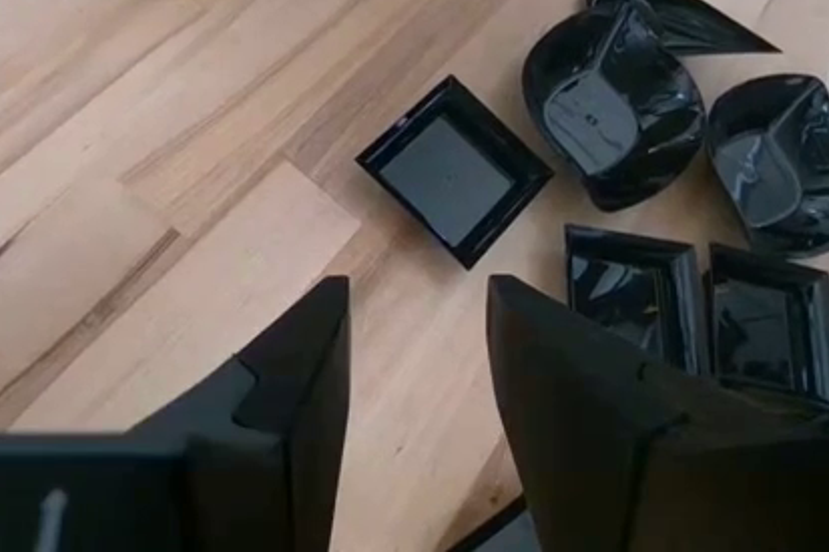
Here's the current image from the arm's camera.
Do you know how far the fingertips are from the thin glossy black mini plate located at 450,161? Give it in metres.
0.171 m
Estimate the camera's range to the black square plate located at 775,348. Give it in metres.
0.275 m
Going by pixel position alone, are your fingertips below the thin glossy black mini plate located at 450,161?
Yes
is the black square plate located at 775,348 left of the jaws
No
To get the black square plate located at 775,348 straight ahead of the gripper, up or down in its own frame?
Down
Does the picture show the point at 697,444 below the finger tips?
Yes
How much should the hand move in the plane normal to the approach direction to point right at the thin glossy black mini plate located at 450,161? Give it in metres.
Right by 0.026 m, down by 0.024 m
